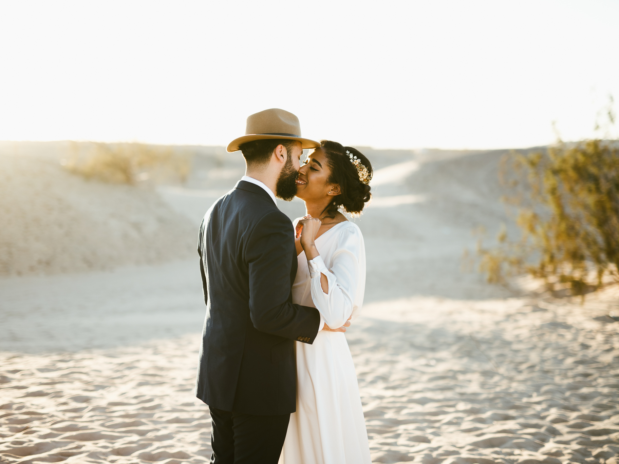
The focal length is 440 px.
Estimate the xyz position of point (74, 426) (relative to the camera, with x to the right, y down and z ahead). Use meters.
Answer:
(-2.29, 1.89, 4.23)

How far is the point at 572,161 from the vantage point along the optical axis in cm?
1043

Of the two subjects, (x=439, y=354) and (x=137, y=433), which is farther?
(x=439, y=354)

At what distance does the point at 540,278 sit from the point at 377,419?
9.87m

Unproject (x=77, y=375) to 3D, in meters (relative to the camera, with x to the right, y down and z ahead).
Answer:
(-3.05, 1.89, 5.71)

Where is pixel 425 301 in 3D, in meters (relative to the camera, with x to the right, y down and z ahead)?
(2.98, 1.78, 11.44)

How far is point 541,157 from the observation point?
11.8 metres

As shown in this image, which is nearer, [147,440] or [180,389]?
[147,440]

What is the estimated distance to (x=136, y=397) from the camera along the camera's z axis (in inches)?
200

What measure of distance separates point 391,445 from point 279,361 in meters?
2.56

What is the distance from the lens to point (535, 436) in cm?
422

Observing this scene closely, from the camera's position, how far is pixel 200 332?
8295 millimetres

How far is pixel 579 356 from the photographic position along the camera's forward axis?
6634 millimetres

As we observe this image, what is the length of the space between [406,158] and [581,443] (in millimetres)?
67107

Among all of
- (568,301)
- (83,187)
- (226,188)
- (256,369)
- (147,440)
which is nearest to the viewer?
(256,369)

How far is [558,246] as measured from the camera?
37.8ft

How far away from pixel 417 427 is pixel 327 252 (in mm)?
2943

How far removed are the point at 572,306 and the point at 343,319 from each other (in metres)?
9.41

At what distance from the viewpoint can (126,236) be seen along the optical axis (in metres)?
18.6

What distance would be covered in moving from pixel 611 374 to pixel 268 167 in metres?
5.98

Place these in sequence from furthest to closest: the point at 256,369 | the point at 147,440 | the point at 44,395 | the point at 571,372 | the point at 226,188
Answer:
1. the point at 226,188
2. the point at 571,372
3. the point at 44,395
4. the point at 147,440
5. the point at 256,369

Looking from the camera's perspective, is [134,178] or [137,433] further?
[134,178]

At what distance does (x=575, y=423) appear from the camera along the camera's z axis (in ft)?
14.8
